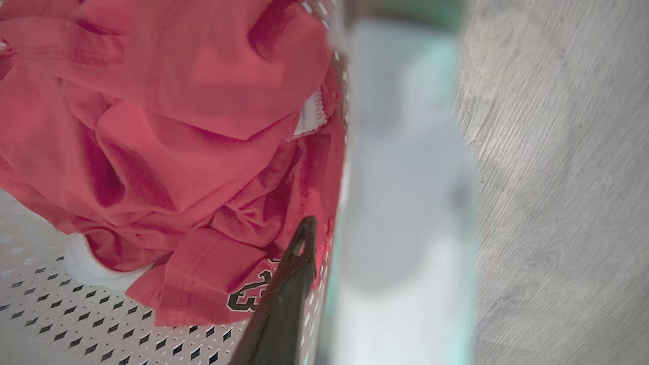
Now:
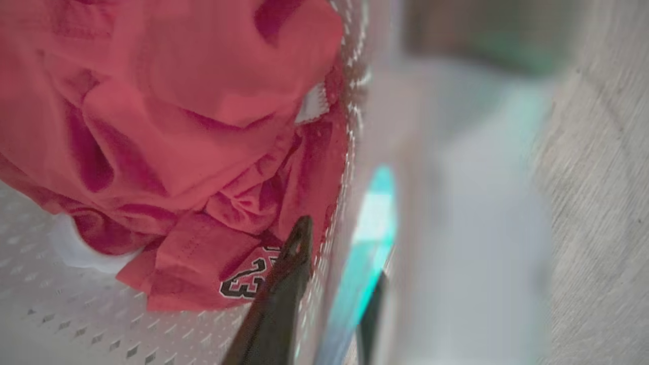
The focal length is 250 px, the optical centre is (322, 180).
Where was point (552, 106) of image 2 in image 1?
[511, 33]
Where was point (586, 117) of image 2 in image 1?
[537, 42]
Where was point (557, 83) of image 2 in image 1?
[515, 15]
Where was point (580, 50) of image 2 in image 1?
out of view
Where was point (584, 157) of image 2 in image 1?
[536, 73]
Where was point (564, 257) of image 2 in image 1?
[522, 156]
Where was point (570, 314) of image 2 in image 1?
[528, 205]
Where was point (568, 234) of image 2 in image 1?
[524, 136]
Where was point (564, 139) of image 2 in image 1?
[520, 59]
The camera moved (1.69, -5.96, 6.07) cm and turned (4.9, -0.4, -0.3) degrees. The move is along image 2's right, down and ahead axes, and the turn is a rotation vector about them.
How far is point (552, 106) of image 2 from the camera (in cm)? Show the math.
Match in image 1: (511, 33)
Lens distortion: too large to triangulate
Estimated depth ≈ 15.3 cm
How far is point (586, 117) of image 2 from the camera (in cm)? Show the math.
Match in image 1: (537, 42)
Lens distortion: too large to triangulate
Estimated depth ≈ 15.1 cm
